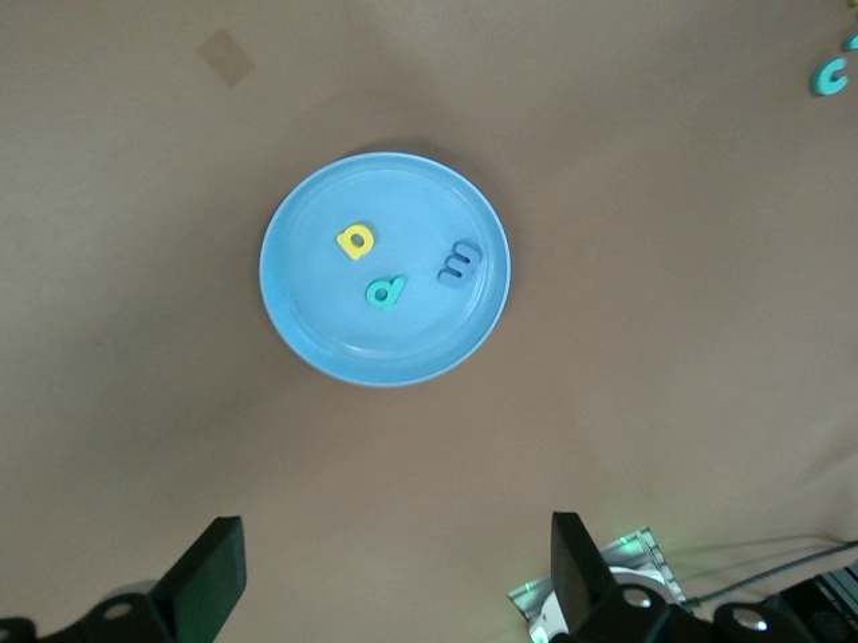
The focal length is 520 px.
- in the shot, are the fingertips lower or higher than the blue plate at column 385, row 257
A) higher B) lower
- B
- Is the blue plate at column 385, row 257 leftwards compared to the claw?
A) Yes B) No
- A
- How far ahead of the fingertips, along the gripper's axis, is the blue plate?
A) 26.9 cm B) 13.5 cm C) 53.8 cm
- A
